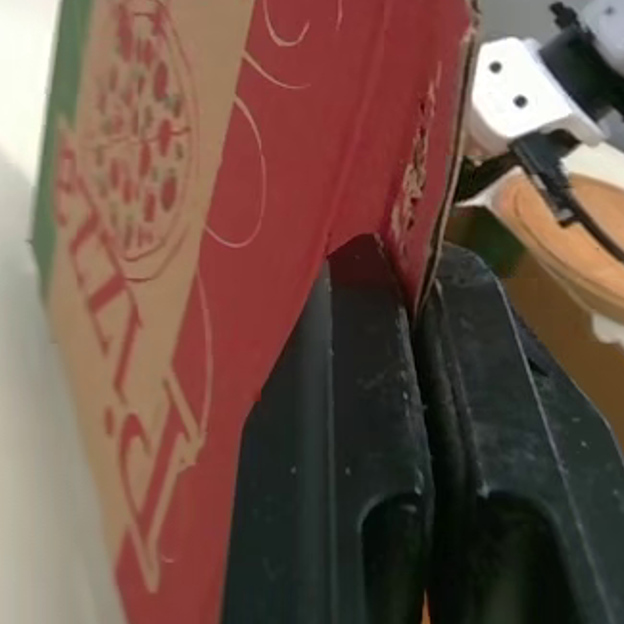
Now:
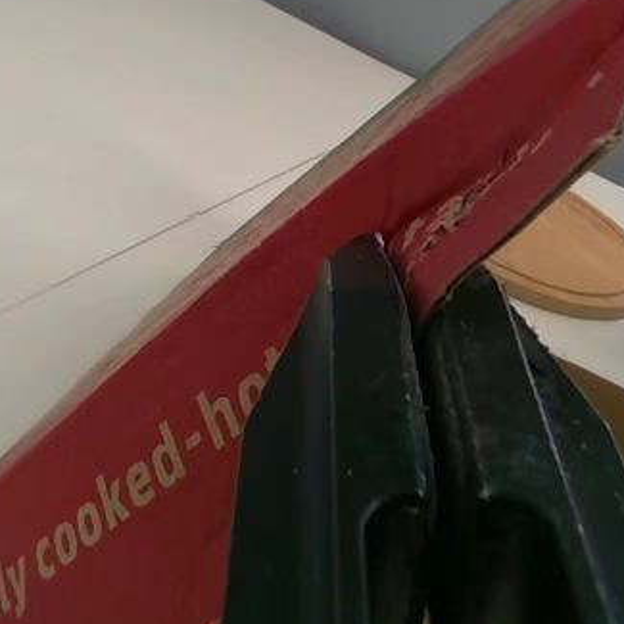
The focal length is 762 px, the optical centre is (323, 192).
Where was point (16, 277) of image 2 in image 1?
hidden
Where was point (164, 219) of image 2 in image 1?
hidden
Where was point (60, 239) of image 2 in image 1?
hidden
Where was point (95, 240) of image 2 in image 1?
hidden
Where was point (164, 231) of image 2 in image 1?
hidden
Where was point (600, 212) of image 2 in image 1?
out of view
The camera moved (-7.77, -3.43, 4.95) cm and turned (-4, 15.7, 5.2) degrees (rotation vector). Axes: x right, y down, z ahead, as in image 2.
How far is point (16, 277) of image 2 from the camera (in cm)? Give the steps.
Match in image 1: hidden, so can't triangulate
Depth by eye ≈ 31.9 cm
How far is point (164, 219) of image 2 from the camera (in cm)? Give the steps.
Match in image 1: hidden, so can't triangulate
Depth by eye ≈ 39.0 cm
